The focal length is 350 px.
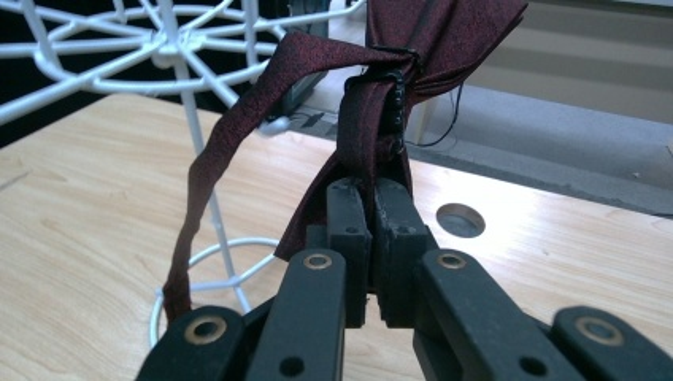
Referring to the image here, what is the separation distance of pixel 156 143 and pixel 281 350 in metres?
0.46

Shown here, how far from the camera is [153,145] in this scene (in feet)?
1.45

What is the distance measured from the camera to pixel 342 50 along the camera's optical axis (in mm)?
93

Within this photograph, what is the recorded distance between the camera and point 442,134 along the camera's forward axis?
172.2 centimetres

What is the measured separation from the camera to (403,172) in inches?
4.57

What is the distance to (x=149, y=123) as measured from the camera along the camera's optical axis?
48.0 cm

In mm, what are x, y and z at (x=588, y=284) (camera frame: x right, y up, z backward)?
(218, -82, -295)

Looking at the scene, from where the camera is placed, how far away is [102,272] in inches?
11.65

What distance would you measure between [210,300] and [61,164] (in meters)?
0.29

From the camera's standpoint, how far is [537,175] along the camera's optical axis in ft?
4.95

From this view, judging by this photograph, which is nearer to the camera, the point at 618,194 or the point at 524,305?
the point at 524,305

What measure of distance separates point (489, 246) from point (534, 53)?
1.19 m

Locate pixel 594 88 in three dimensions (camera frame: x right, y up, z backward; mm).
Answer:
(921, 363, -1218)

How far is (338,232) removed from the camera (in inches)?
3.13

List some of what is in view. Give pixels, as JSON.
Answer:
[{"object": "strap", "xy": [215, 167]}]

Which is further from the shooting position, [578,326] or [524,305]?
[524,305]

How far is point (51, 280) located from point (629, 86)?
62.81 inches

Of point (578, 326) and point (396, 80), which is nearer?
point (578, 326)
